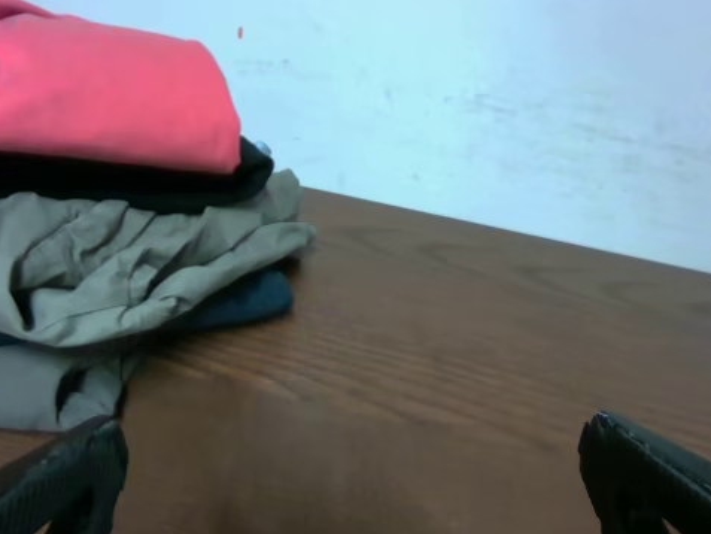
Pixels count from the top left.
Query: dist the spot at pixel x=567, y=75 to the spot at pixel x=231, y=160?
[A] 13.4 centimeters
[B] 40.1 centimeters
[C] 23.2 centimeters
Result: [B]
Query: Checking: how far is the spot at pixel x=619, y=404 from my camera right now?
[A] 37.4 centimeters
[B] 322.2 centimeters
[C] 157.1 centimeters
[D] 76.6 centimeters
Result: [A]
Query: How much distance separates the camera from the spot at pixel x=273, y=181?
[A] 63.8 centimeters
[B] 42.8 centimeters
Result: [B]
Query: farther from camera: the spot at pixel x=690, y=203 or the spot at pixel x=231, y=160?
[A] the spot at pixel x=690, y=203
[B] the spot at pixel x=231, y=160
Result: [A]
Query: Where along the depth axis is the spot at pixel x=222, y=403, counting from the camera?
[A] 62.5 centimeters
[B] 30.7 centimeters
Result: [B]
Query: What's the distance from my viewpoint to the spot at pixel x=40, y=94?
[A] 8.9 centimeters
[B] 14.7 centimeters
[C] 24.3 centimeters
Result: [C]
